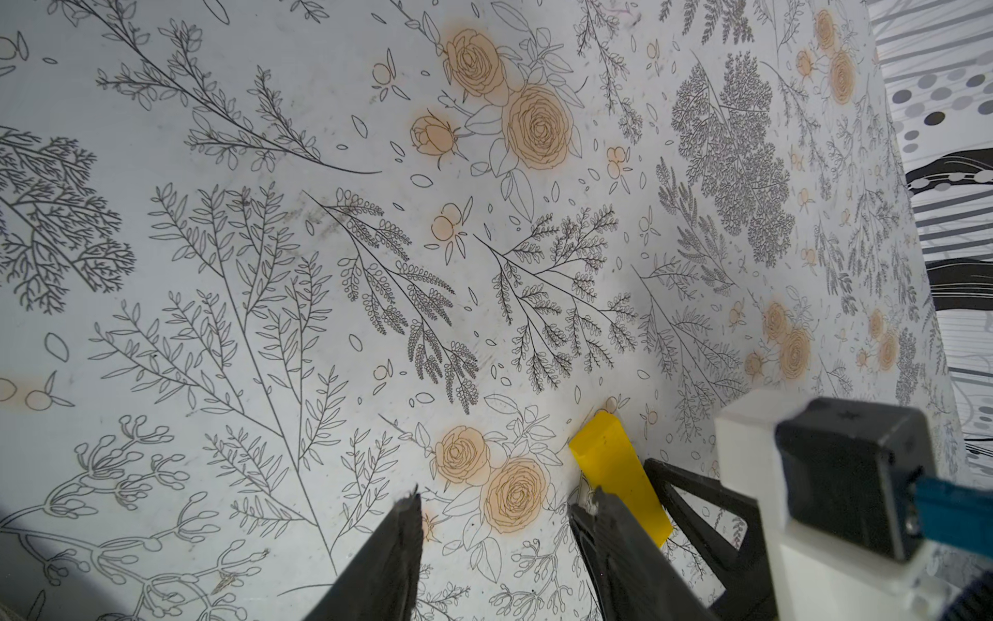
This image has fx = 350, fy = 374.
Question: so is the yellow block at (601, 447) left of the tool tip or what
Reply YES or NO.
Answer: NO

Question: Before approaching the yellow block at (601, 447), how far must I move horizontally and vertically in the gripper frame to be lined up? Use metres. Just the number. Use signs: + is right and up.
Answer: [0.056, -0.062]

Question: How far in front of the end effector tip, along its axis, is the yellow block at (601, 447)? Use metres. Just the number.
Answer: 0.079

